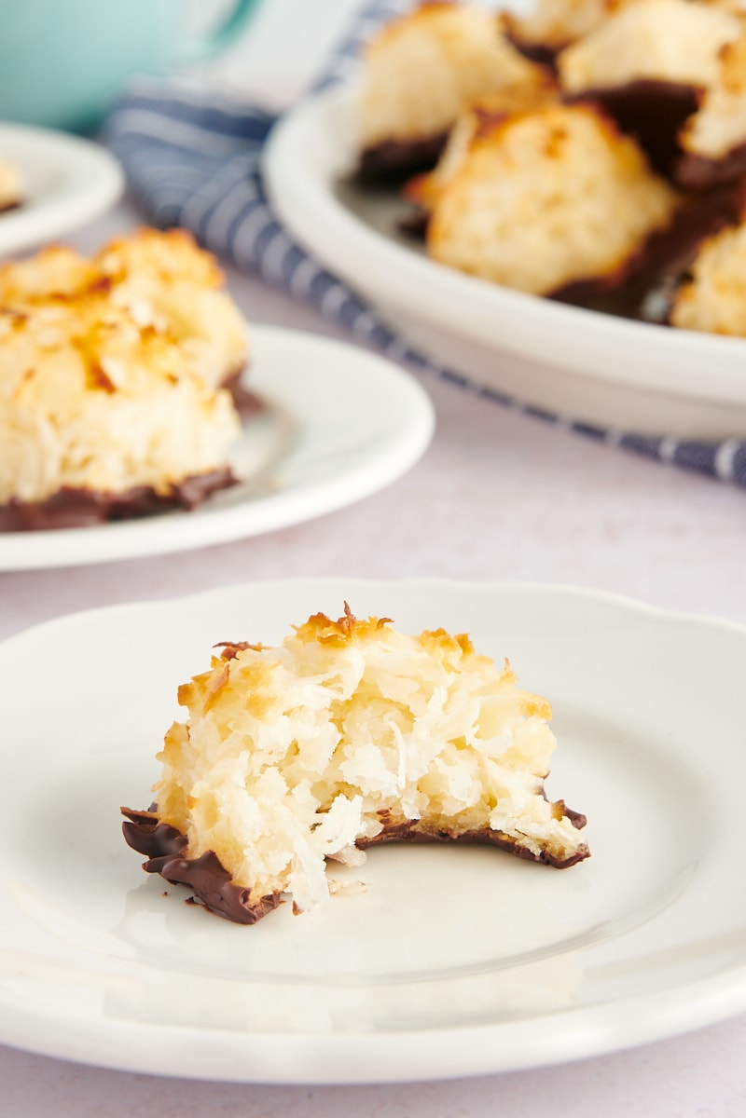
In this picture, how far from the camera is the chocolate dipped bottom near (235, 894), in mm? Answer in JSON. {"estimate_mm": 255}
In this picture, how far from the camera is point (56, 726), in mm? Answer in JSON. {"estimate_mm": 289}
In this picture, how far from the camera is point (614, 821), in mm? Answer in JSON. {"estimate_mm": 277}
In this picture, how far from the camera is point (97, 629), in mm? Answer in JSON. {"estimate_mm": 308}
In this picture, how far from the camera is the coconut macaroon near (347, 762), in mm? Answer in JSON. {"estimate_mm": 270}
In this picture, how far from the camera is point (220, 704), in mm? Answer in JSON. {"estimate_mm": 267}
